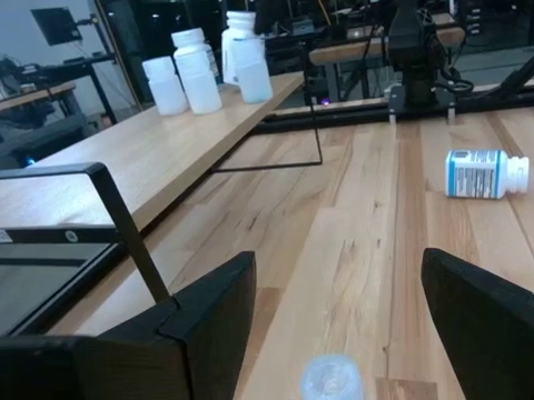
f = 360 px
**In the gripper's own frame, what is the left/right and up/down move toward the cap @ x=191, y=37? Tell me briefly.**
You'd go 133 mm to the left and 92 mm up.

**Should you shift left or right to be lined up with the bottle @ x=485, y=173? Tell me briefly.**
It's right for the bottle @ x=485, y=173.

**How far must the end effector move forward until its tips are level with the bottle @ x=485, y=173? Tell me briefly.**
284 mm along the approach axis.

**how far till the fingertips are even with the cap @ x=191, y=37
Tell me briefly.**
Looks like 327 mm.

